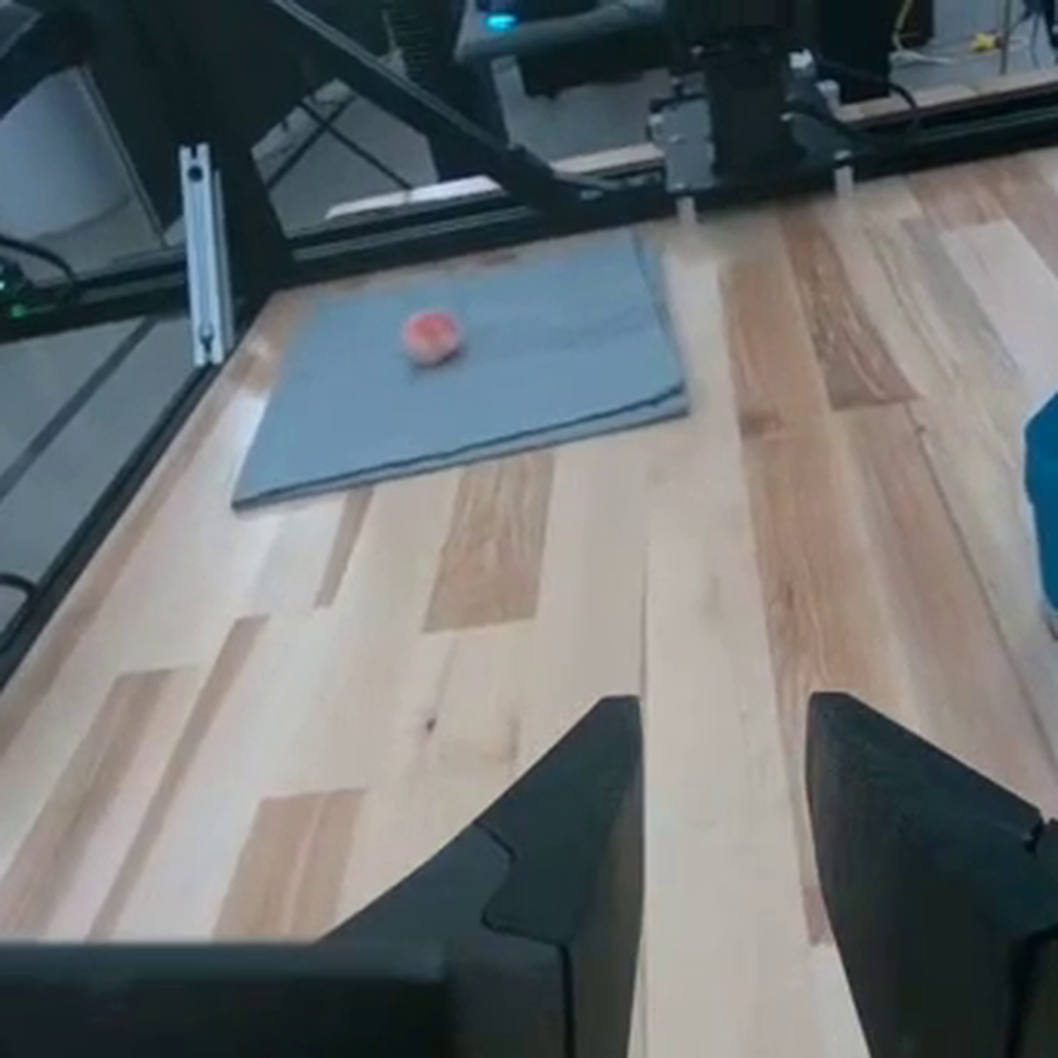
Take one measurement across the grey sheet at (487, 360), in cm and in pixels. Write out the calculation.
True size ≈ 23.5 cm
Endpoints: (267, 410), (669, 320)
Size in pixels = √((669 − 267)² + (410 − 320)²) = 412 px
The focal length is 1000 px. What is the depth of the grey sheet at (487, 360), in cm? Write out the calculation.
Distance from the camera = focal length × true size / size in pixels = 1000 × 23.5 / 412 = 57.0 cm
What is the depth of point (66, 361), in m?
2.829
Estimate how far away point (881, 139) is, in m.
0.679
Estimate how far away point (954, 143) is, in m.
0.671
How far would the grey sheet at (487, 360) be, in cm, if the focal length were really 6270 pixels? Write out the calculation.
Distance from the camera = focal length × true size / size in pixels = 6270 × 23.5 / 412 = 357.6 cm
